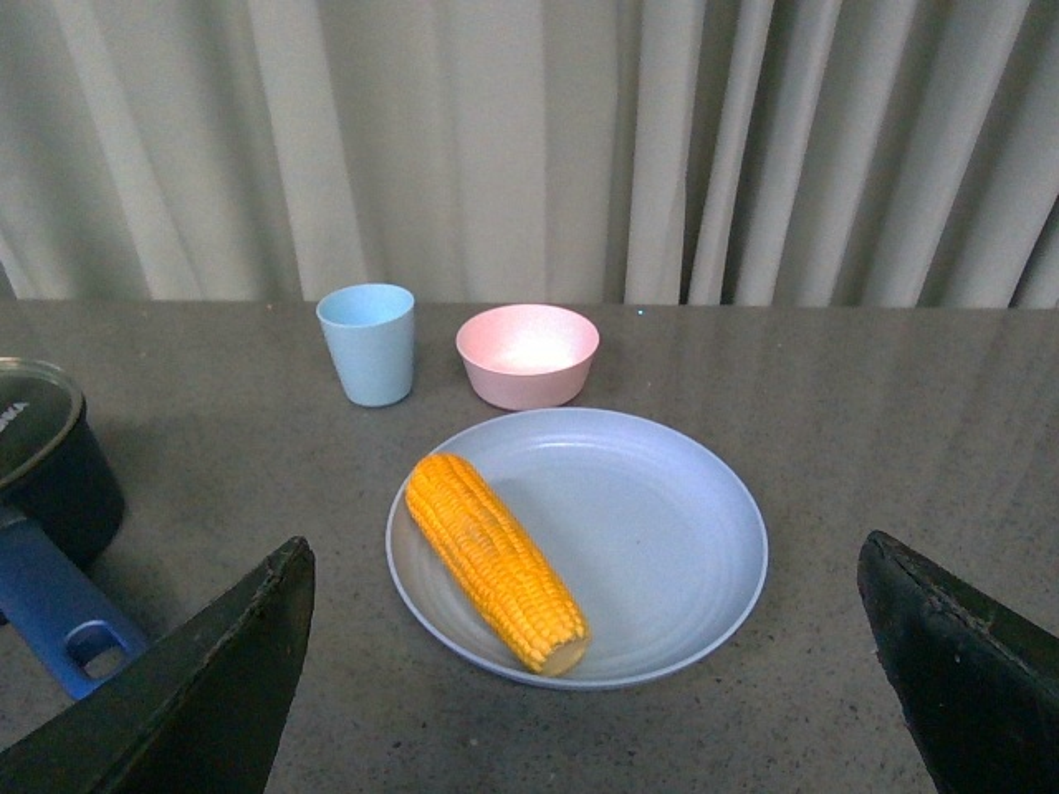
To grasp the corn, the gripper must open about 4 cm.
The camera sees the plate at a depth of 43 cm.
The range from the camera to the corn is 35 cm.
